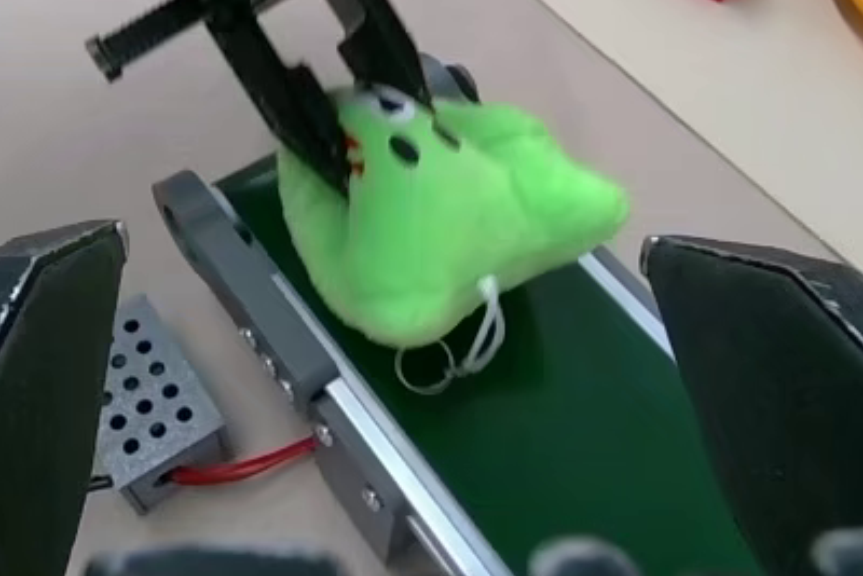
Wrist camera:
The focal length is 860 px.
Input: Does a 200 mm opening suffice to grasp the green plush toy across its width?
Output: yes
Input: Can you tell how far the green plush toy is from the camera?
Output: Around 214 mm.
